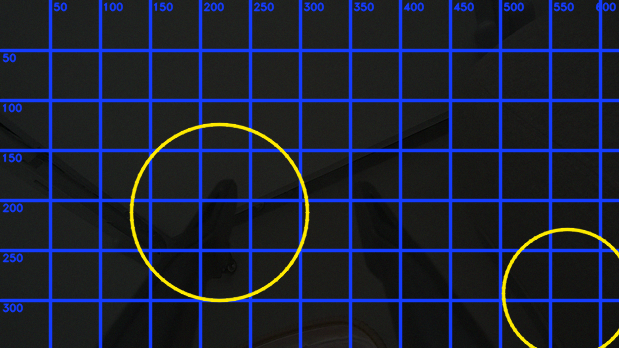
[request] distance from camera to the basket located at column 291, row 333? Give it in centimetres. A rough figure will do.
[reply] 43 cm
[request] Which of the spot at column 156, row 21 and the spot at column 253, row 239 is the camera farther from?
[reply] The spot at column 253, row 239
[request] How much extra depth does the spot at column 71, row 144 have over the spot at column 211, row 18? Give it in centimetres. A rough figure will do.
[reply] 14 cm
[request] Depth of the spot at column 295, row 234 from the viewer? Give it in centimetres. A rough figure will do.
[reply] 77 cm
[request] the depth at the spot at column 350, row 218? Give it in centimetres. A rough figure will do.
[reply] 71 cm
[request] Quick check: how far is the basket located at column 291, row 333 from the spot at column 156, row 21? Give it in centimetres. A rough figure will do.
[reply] 57 cm
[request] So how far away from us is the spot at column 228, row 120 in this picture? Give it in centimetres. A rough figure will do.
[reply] 64 cm
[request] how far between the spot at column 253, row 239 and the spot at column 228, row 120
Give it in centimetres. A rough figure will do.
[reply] 36 cm
